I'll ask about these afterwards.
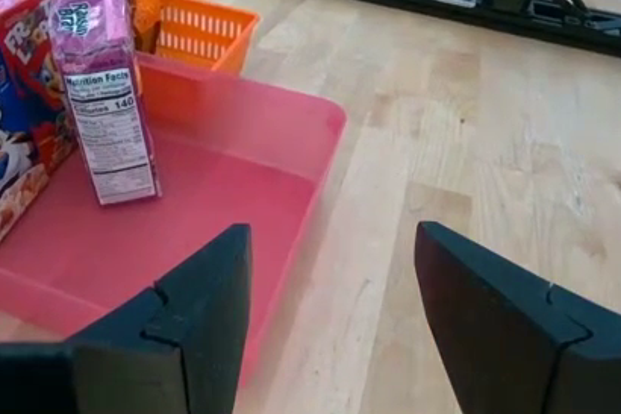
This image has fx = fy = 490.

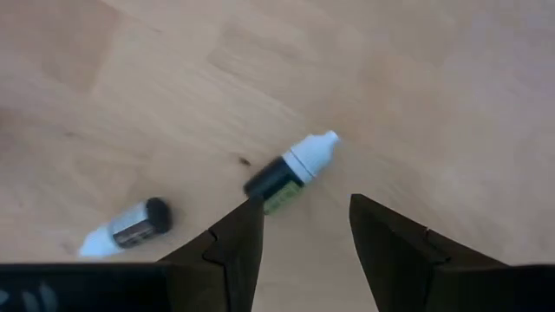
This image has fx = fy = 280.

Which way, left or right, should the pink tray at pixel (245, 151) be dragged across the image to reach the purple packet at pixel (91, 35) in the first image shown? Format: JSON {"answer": "left"}
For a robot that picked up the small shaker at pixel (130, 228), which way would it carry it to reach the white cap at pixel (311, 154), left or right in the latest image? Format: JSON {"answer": "right"}
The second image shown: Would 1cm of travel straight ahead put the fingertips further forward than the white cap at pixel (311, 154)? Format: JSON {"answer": false}
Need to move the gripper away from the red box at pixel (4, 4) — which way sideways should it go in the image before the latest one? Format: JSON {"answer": "right"}
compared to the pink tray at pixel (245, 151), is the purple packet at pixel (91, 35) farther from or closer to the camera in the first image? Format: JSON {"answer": "closer"}
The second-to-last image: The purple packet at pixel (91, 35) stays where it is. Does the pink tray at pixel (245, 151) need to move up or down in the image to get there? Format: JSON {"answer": "up"}
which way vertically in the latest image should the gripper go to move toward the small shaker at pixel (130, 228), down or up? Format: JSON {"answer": "down"}
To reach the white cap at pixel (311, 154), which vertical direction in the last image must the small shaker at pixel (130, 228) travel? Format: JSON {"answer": "up"}
